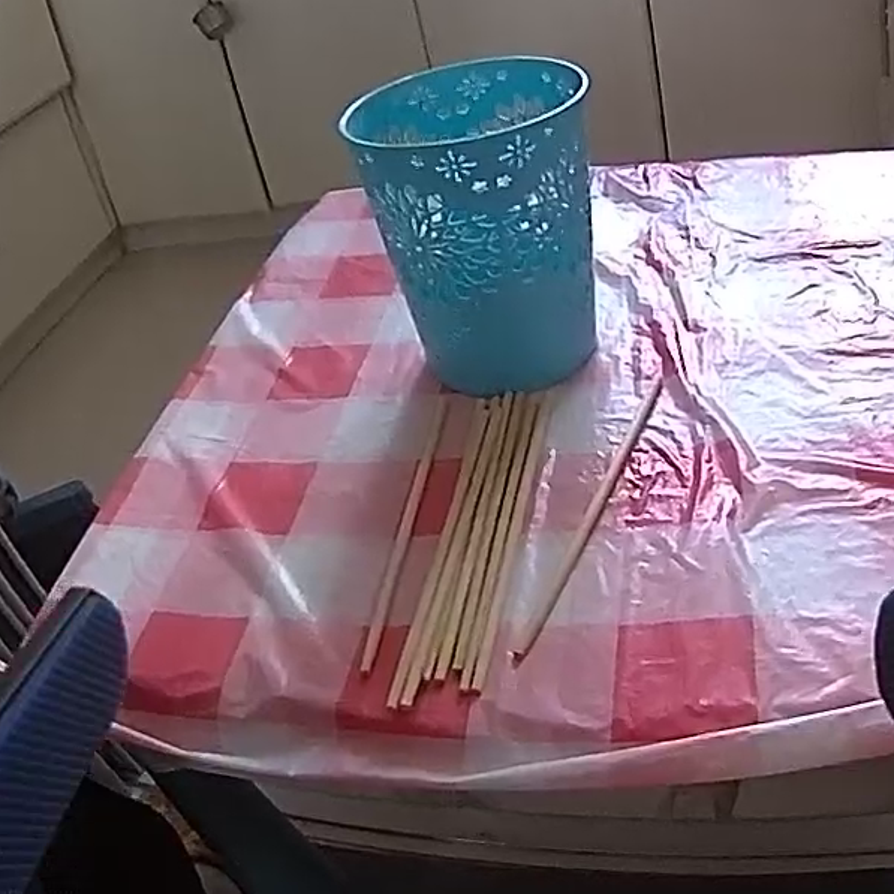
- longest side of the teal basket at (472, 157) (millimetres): 195
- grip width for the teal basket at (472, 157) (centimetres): 11
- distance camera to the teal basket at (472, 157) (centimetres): 43
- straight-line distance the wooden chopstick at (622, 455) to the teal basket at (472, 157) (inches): 6
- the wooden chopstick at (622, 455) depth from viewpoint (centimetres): 45
